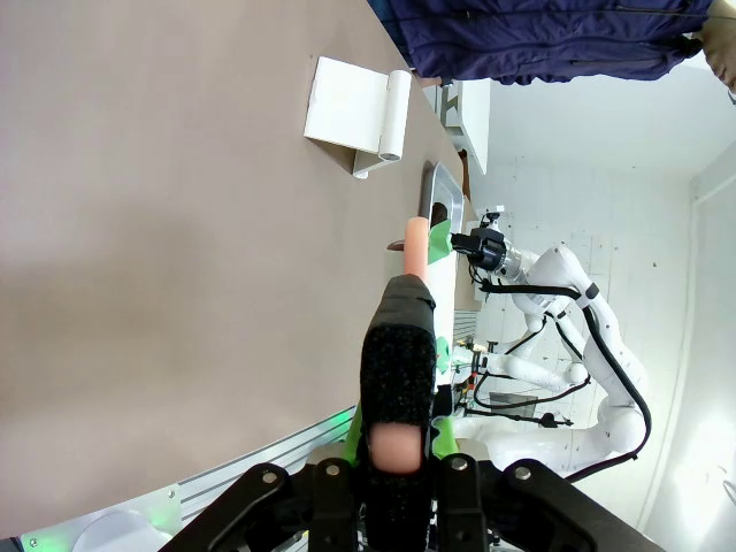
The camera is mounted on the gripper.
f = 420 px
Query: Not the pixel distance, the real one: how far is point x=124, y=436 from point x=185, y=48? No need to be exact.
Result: Roughly 30 cm
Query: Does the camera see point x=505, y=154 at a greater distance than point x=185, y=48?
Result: Yes
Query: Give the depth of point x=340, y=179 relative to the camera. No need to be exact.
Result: Roughly 52 cm
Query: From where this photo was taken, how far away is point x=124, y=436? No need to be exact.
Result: Roughly 26 cm
